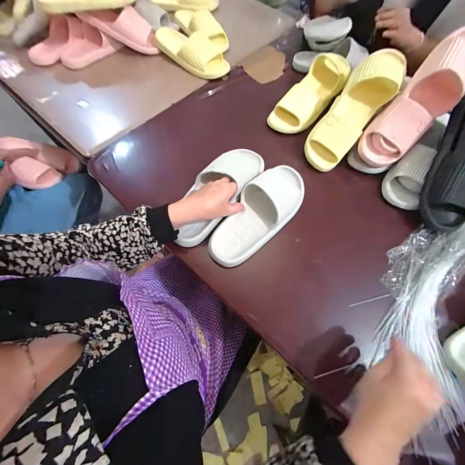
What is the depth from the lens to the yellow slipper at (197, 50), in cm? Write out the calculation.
Edge pixels: (161, 27), (224, 75)
True size across the view ~ 26.0 cm
Size in the image = sqrt((224 - 161)**2 + (75 - 27)**2) = 79 px
Focal length ~ 210 px
Distance from the camera = focal length * true size / size in the image = 210 * 26.0 / 79 = 69.1 cm
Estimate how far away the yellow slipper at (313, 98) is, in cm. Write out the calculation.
Edge pixels: (342, 56), (279, 132)
True size across the view ~ 28.8 cm
Size in the image = sqrt((342 - 279)**2 + (132 - 56)**2) = 99 px
Distance from the camera = focal length * true size / size in the image = 210 * 28.8 / 99 = 61.1 cm
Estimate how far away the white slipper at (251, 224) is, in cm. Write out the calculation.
Edge pixels: (211, 258), (297, 172)
True size across the view ~ 26.8 cm
Size in the image = sqrt((297 - 211)**2 + (258 - 172)**2) = 122 px
Distance from the camera = focal length * true size / size in the image = 210 * 26.8 / 122 = 46.1 cm
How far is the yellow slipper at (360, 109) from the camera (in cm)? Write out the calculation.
Edge pixels: (400, 52), (308, 162)
True size across the view ~ 34.6 cm
Size in the image = sqrt((400 - 308)**2 + (162 - 52)**2) = 143 px
Distance from the camera = focal length * true size / size in the image = 210 * 34.6 / 143 = 50.8 cm
